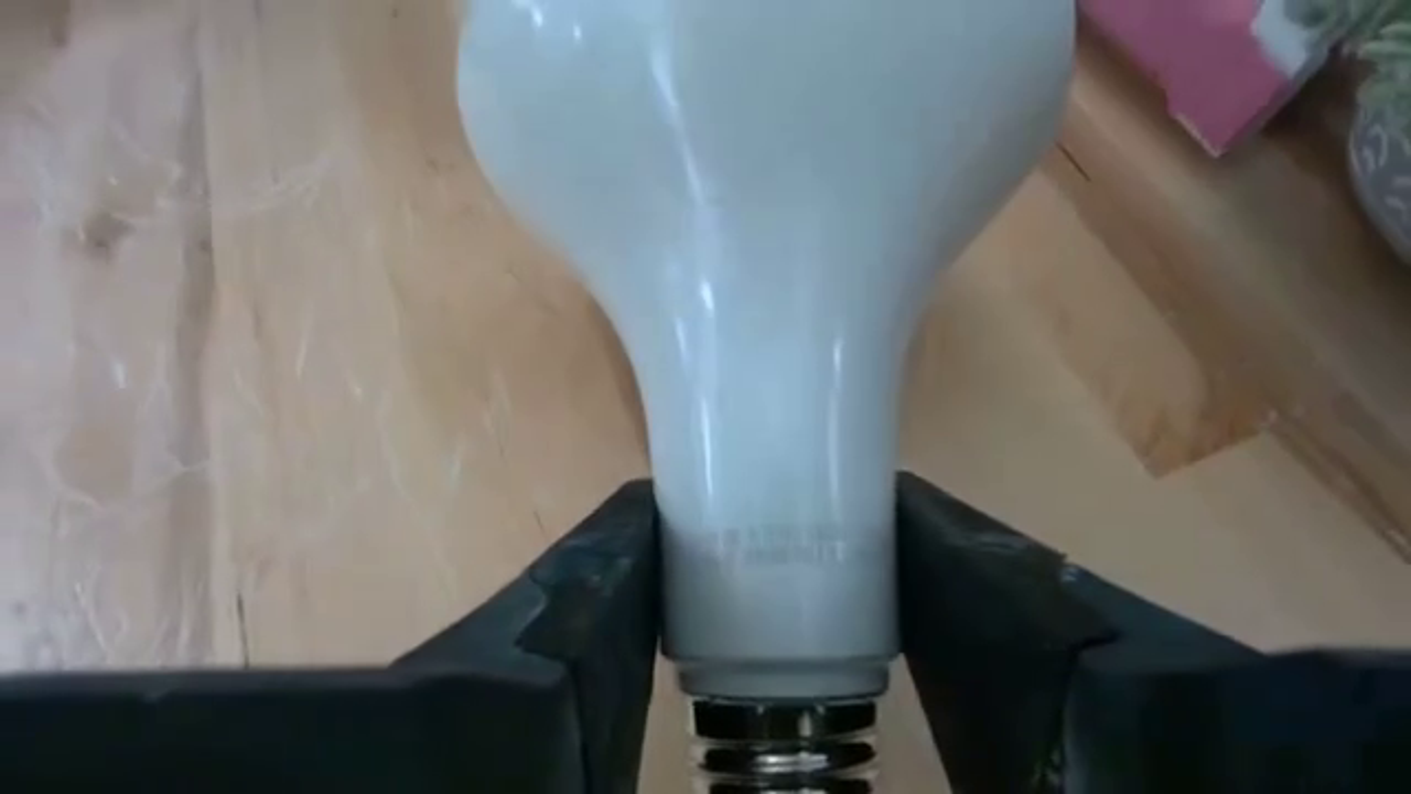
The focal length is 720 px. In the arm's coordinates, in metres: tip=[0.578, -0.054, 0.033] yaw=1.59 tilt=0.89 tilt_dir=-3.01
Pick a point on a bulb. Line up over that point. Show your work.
Bulb: at (759, 221)
Where the gripper would land: (770, 520)
Error right in the picture ≈ 0.002 m
Error up in the picture ≈ 0.022 m
Picture right, in the arm's axes = (cos(yaw), sin(yaw)) = (cos(1.59), sin(1.59)) = (-0.019, 1.000)
Picture up, in the arm's axes = (-sin(yaw), cos(yaw)) = (-1.000, -0.019)
Move = error right · picture right + error up · picture up = 0.002 · (-0.019, 1.000) + 0.022 · (-1.000, -0.019) = (-0.022, 0.002) m
Goal = tip + move = (0.578, -0.054) + (-0.022, 0.002) = (0.556, -0.052) m
Length of the move = √((-0.022)² + 0.002²) = 0.022 m
Lined up already (within 0.02 m)? 0.022 ≥ 0.02, so no
